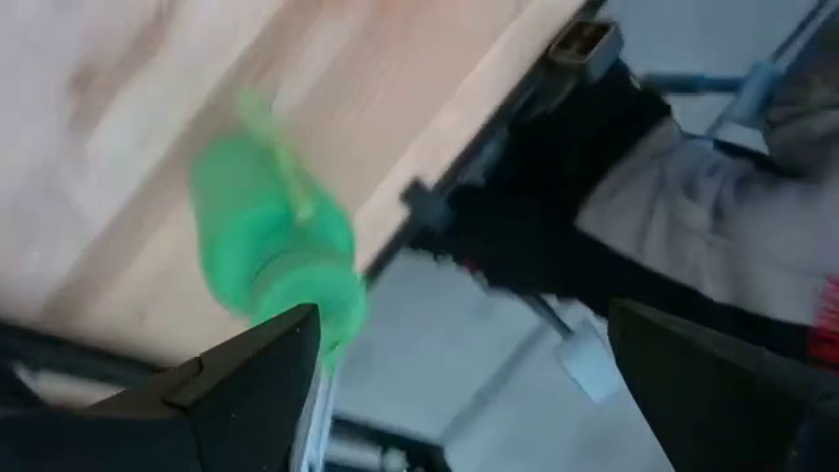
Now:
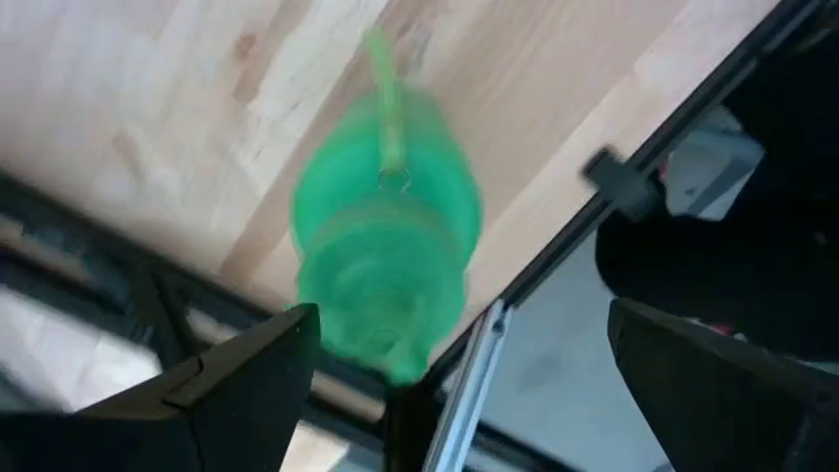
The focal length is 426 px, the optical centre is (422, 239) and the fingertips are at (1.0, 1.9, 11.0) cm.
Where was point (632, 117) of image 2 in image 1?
[432, 155]
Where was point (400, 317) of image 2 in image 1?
[334, 323]
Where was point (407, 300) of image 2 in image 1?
[336, 312]
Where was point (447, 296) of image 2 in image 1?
[357, 307]
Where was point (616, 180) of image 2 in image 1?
[425, 203]
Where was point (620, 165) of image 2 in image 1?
[428, 193]
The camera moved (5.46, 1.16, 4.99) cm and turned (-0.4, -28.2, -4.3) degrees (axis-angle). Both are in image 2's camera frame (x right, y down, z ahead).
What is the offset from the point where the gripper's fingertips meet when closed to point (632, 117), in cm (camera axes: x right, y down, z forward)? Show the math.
In image 1: (432, 155)
Lens distortion: small, but the point shifts too little to triangulate reliably
Estimated depth ≈ 27.8 cm
Right of the camera ≈ 13.8 cm
Down from the camera ≈ -8.1 cm
Offset = (right, down, depth) − fingertips = (13.8, -8.1, 27.8) − (1.0, 1.9, 11.0) = (12.8, -10.0, 16.8) cm
Between the fingers? no
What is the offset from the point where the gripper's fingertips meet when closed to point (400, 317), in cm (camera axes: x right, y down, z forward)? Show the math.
In image 1: (334, 323)
Lens distortion: small
Without the rotation = (334, 323) rotated by (0.4, 28.2, 4.3) degrees = (542, 322)
Parallax in x = 542 − 400 = 142 px
Pixels from centre = 542 − 422 = 120 px
Depth = (focal length × move right − pixels from centre × move ahead) / parallax = (426 × 5.46 − 120 × 4.99) / 142 = (2325.96 − 598.8) / 142 = 1727.16 / 142 = 12.2 cm
Right of the camera = (x − centre x) × depth / focal length = (400 − 422) × 12.2 / 426 = -0.6 cm
Down from the camera = (y − centre y) × depth / focal length = (317 − 239) × 12.2 / 426 = 2.2 cm
Offset = (right, down, depth) − fingertips = (-0.6, 2.2, 12.2) − (1.0, 1.9, 11.0) = (-1.6, 0.3, 1.2) cm
Between the fingers? maybe
